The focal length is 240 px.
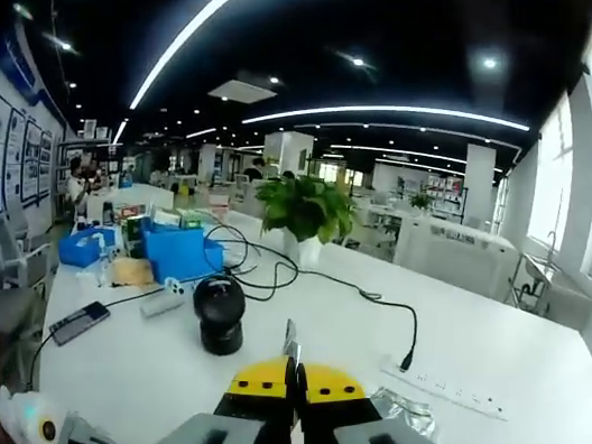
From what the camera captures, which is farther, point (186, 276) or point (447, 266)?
point (447, 266)

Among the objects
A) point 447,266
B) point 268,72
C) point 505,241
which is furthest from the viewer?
point 268,72

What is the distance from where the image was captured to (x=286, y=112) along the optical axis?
4.75 meters

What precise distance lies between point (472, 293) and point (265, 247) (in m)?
0.86

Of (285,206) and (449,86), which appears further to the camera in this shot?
(449,86)

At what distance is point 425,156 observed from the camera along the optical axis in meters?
4.61

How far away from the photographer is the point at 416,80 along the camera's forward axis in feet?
8.52

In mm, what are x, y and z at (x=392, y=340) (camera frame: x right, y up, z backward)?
(211, -255, -440)

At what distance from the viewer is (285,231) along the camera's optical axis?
883mm

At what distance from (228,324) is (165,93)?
5.27 m

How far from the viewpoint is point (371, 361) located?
377 millimetres

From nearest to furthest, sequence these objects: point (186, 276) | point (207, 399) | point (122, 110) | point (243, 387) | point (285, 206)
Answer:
point (243, 387), point (207, 399), point (186, 276), point (285, 206), point (122, 110)

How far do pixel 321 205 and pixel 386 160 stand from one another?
15.388 ft

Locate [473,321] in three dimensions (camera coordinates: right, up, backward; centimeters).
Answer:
(51.8, -27.7, -50.3)

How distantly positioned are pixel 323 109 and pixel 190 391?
15.394 ft

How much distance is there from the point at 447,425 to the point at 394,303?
0.42m

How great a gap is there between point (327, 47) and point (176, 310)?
3146mm

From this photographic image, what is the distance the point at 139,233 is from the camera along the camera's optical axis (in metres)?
0.67

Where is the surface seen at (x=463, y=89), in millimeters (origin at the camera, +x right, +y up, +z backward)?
(2271, 1937, -2304)

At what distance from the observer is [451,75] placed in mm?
2153

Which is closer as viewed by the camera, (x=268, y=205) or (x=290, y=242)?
(x=268, y=205)

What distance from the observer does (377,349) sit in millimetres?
413

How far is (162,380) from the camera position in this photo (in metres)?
0.27
